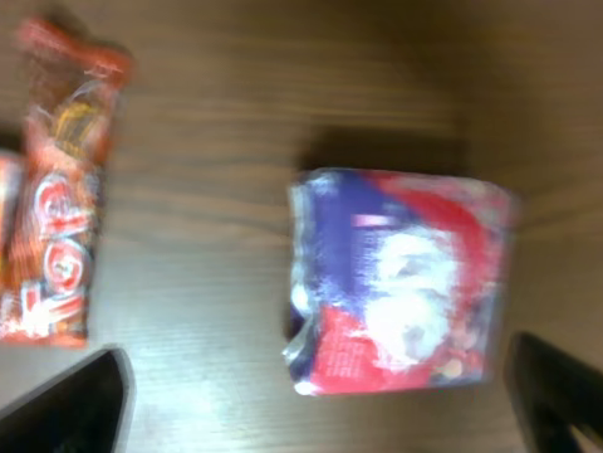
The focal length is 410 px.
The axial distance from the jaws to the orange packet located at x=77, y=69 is 16.5 centimeters.
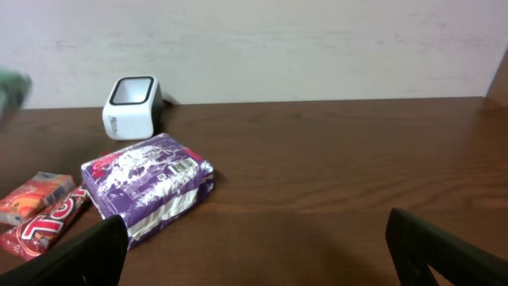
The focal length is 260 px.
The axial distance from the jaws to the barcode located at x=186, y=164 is 19.9 centimeters.
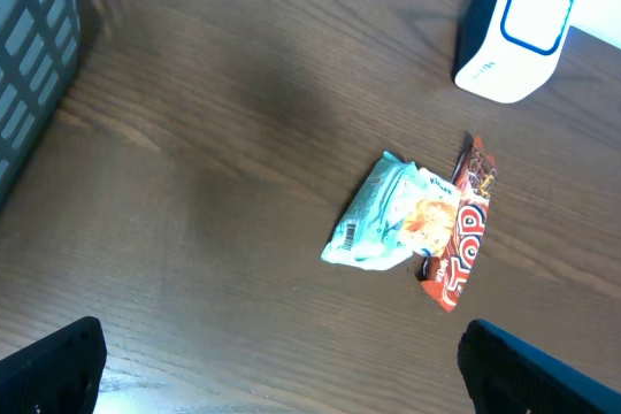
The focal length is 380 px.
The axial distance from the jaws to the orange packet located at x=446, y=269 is 22.2 centimeters.
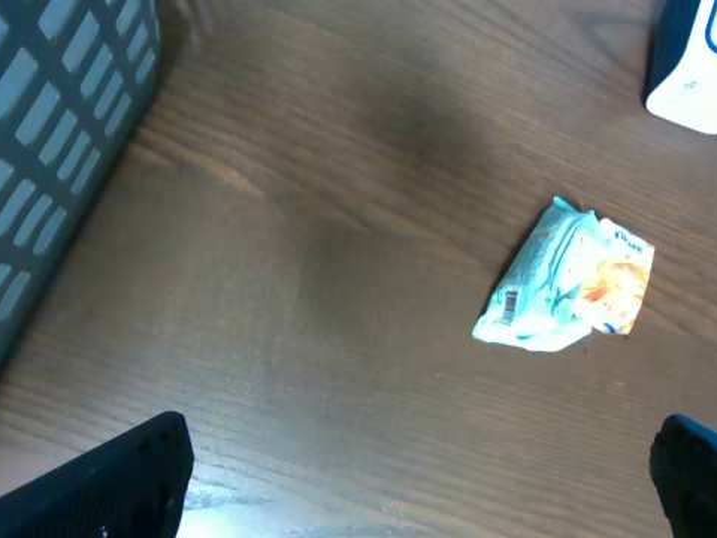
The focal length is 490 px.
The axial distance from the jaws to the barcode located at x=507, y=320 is 21.6 centimeters.
